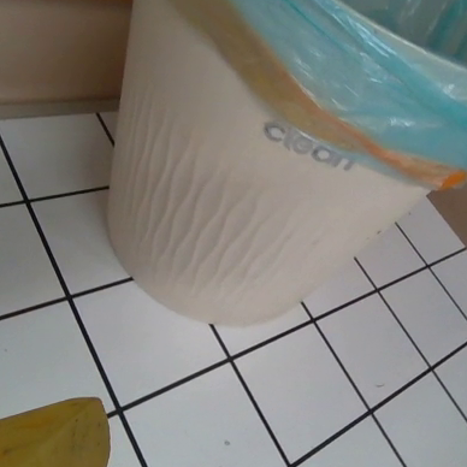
how far to the light blue bag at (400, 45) from the fingertips
Give it in centimetres. Number only. 15.5
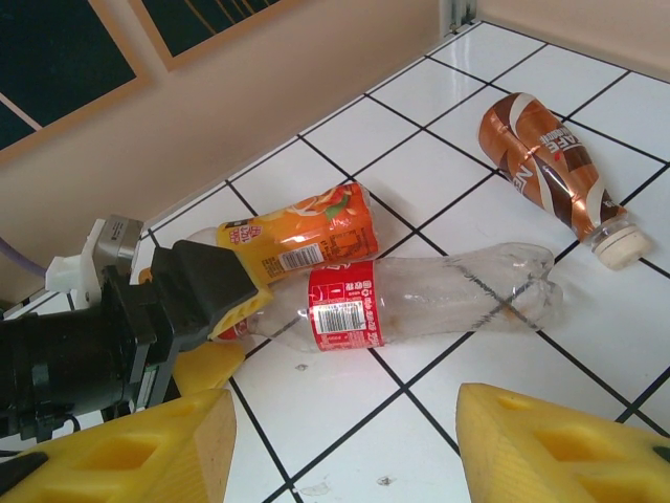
how far to the brown bottle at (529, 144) from the fingertips
Give it in centimetres. Number only. 30.8
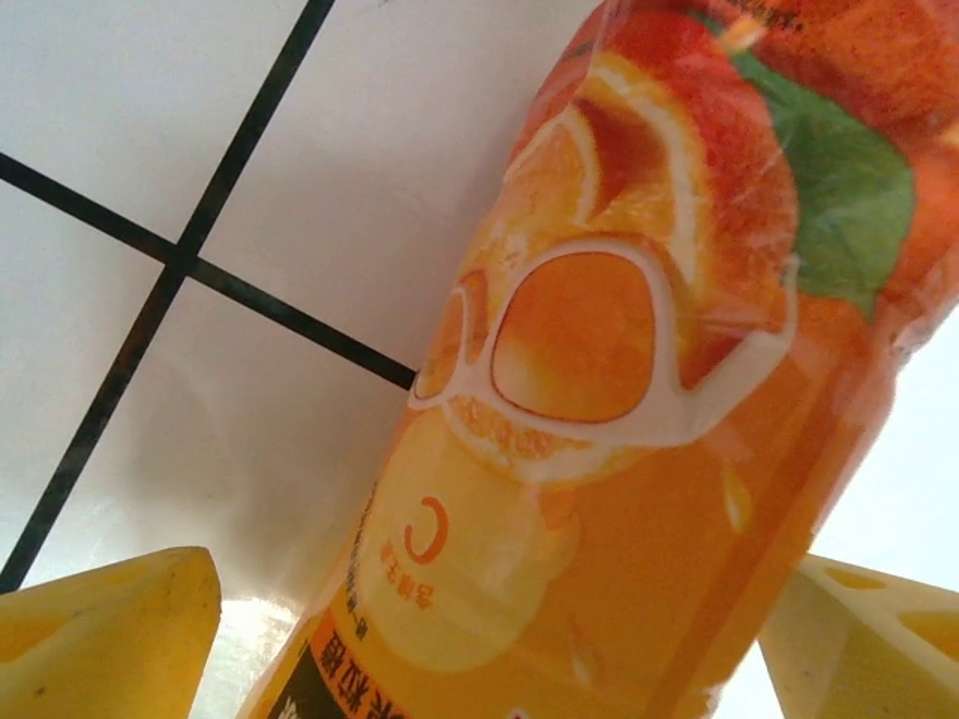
how far to the bottle from the fingertips
Give it in centimetres. Number only. 6.1
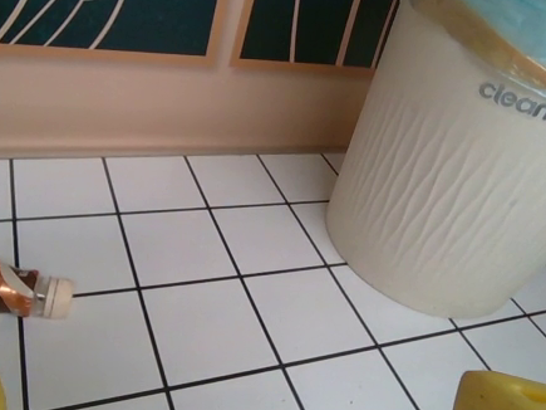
how far to the bin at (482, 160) from the fingertips
Give it in centimetres. Number only. 35.8
